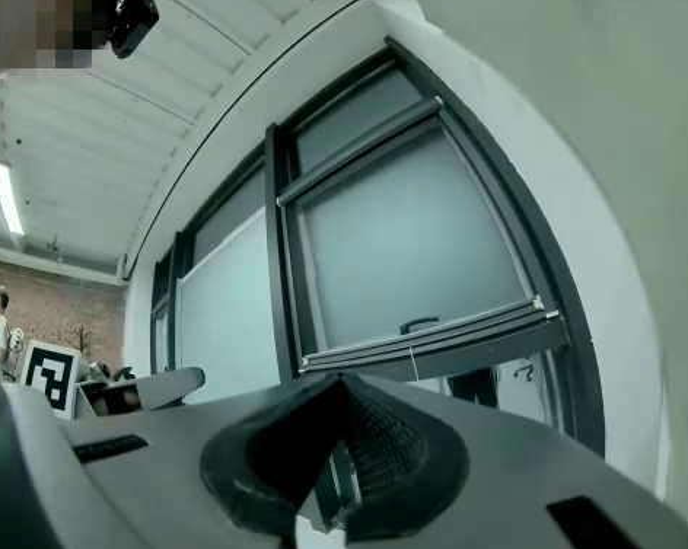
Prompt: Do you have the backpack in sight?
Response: no

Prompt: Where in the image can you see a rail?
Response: column 432, row 338

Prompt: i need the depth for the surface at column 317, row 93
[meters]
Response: 1.145

